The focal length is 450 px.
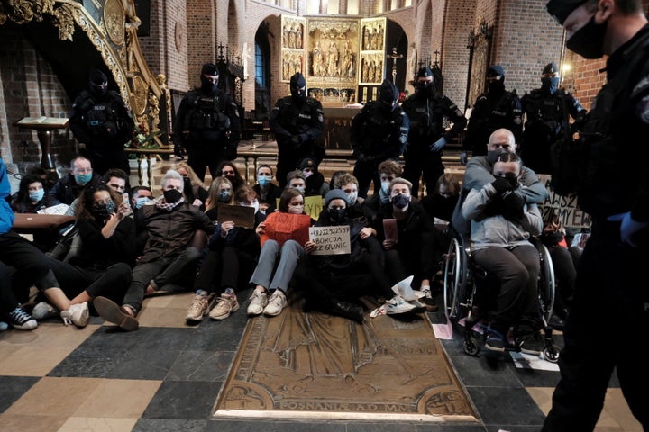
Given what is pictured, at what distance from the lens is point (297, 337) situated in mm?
3406

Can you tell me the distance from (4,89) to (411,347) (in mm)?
8553

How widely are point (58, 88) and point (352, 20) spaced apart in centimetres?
1688

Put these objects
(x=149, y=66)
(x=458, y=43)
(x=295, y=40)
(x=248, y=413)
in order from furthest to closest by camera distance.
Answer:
1. (x=295, y=40)
2. (x=458, y=43)
3. (x=149, y=66)
4. (x=248, y=413)

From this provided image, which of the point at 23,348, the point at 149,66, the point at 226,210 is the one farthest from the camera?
the point at 149,66

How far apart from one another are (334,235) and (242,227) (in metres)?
0.95

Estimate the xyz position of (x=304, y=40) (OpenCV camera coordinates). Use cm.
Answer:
(-101, -875, 2250)

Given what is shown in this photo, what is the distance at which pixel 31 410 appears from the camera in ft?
8.15

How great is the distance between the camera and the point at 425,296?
4.07 metres

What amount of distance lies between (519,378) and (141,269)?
3.16 meters

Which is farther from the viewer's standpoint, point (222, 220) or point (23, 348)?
point (222, 220)

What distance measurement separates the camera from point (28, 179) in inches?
191

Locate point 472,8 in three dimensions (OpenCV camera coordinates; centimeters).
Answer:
(522, -732, 1588)

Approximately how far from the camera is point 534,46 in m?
9.60

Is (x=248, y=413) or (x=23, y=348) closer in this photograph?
(x=248, y=413)

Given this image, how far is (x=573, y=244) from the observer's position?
3.83 m

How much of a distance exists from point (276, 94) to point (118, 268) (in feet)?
66.4

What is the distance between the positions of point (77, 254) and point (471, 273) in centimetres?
338

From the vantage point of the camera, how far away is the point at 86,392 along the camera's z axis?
266cm

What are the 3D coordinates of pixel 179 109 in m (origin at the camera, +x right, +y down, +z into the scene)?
(-1.86, -1.37, 5.80)

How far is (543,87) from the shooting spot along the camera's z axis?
5.59m

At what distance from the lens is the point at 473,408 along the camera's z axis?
256 centimetres

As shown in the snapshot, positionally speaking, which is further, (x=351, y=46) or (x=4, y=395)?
(x=351, y=46)
